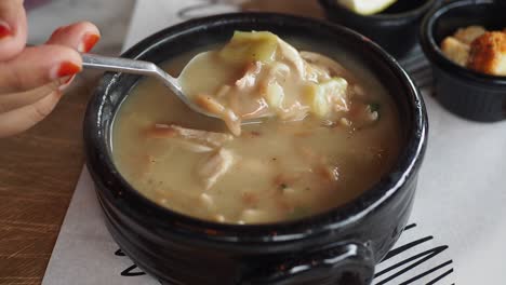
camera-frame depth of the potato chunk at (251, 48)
Maybe 42 centimetres.
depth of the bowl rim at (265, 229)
Maybe 34 centimetres.
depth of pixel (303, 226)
Maybe 34 centimetres.
